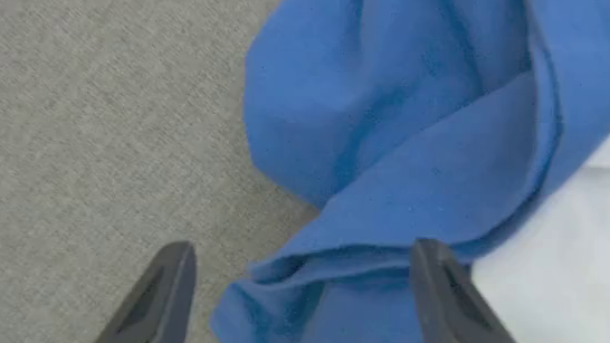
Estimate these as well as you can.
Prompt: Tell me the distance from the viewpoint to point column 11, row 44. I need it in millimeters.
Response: 207 mm

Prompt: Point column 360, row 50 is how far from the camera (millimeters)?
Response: 159 mm

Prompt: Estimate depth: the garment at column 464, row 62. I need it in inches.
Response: 6.1 in

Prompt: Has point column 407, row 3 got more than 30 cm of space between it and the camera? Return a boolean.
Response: false

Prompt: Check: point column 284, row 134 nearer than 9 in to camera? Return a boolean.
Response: true

